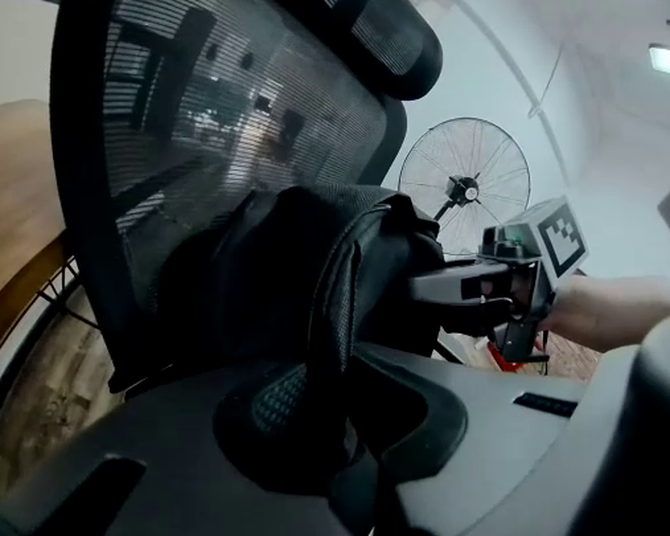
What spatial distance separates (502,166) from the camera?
32.14 inches

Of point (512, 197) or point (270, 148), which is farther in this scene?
point (512, 197)

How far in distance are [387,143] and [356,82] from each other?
15.8 cm

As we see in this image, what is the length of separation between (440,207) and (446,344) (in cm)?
90.9

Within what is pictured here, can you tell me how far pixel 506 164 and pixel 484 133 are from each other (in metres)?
0.21

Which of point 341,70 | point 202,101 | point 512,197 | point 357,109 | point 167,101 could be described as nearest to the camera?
point 167,101

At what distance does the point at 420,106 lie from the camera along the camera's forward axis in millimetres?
919

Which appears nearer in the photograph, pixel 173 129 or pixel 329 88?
pixel 173 129

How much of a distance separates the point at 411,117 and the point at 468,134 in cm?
36.0

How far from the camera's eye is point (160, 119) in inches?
4.27

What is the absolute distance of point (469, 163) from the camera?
0.88 m

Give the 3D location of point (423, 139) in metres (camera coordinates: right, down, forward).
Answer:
(0.474, -0.664, 0.875)

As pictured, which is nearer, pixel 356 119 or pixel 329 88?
pixel 329 88

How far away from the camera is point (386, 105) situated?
312 mm

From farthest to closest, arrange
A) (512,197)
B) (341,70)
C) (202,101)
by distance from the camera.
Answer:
1. (512,197)
2. (341,70)
3. (202,101)

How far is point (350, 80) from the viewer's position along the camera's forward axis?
22.8cm

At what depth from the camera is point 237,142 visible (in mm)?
179

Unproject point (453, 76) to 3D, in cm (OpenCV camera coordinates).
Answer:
(74.9, -114.8, 79.2)

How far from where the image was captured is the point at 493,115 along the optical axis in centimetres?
94.0

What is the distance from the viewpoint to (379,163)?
1.270ft

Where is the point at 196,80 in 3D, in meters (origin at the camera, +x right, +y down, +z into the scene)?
(-0.125, -0.165, 0.109)

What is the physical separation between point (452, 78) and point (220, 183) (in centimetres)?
148.7

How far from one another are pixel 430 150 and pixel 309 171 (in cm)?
94.0
